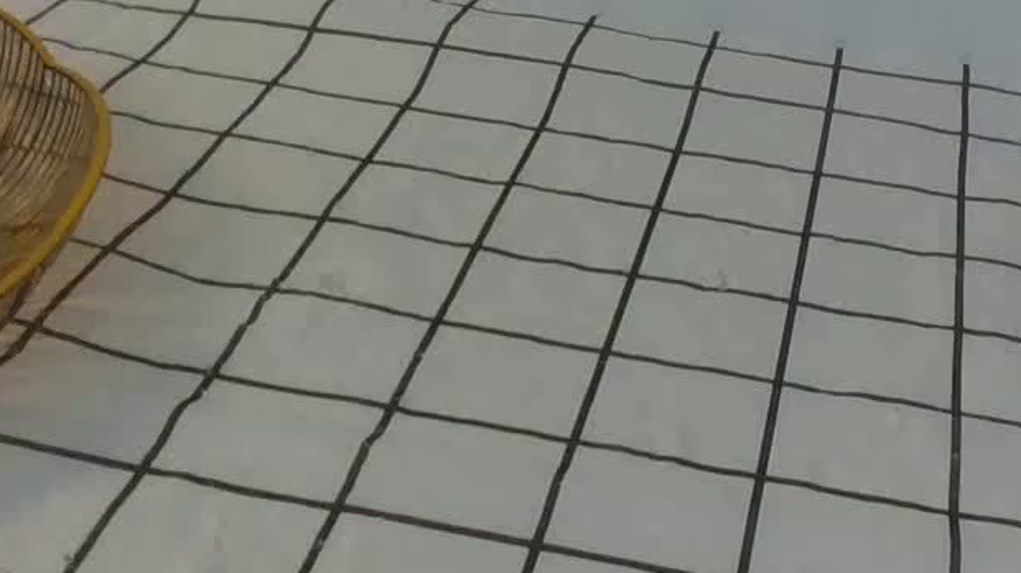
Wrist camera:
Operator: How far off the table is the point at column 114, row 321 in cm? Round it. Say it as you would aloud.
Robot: Zero centimetres.
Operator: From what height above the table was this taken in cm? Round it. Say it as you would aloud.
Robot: Twenty-five centimetres.
